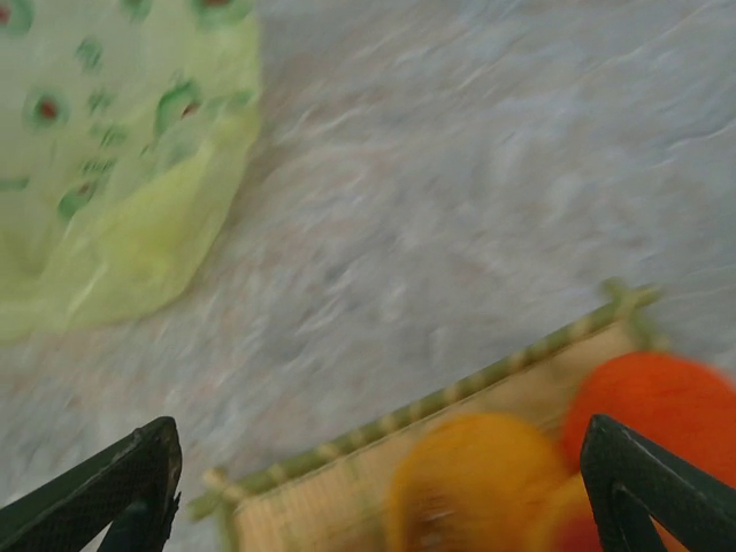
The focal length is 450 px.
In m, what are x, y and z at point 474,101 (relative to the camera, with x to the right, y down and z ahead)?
(0.077, -0.132, 0.339)

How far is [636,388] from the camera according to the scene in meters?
0.148

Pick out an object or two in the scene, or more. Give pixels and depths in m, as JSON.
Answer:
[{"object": "orange fruit", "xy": [658, 403], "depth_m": 0.142}, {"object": "yellow-orange fruit", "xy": [477, 477], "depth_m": 0.136}]

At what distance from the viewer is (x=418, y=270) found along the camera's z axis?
266 mm

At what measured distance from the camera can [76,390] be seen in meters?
0.275

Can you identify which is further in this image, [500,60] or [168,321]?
[500,60]

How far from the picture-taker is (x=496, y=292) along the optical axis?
9.70 inches

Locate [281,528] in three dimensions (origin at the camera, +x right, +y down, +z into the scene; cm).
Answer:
(-3.9, 10.7, 19.0)

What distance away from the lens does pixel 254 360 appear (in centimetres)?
25.8

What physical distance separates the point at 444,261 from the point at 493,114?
0.439 feet

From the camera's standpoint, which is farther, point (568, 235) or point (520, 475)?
point (568, 235)

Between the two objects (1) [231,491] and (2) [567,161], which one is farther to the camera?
(2) [567,161]

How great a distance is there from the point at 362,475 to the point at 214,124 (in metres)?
0.245

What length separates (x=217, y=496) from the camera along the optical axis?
0.190 meters

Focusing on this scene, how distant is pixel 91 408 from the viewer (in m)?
0.265

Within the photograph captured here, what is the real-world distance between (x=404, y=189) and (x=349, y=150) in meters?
0.065

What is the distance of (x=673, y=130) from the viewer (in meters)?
0.280

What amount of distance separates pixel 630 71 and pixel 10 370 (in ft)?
1.558
